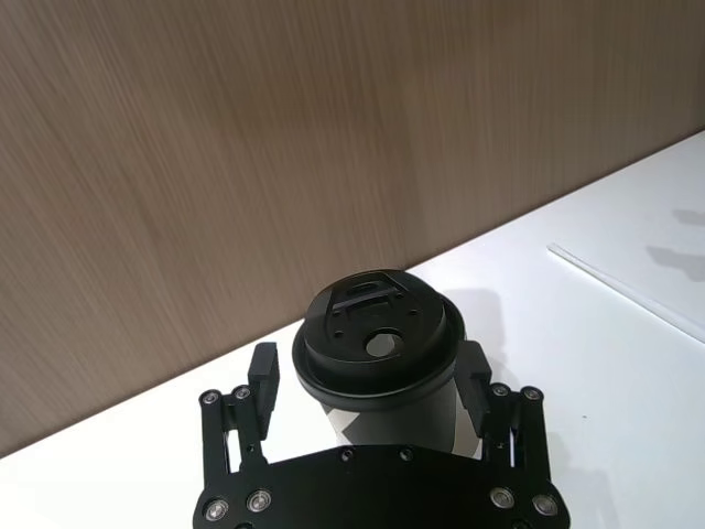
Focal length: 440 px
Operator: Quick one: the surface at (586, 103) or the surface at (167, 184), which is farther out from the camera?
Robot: The surface at (586, 103).
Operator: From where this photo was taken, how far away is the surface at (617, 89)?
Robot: About 489 millimeters.
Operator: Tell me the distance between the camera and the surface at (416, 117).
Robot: About 386 millimeters.
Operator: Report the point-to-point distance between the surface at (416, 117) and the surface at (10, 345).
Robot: About 368 millimeters.
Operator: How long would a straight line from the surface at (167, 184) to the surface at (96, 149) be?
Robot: About 50 millimeters.
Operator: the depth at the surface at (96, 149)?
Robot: About 288 millimeters.
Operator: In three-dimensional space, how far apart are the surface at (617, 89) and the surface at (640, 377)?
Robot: About 357 millimeters.
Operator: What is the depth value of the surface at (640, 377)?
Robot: About 291 millimeters.
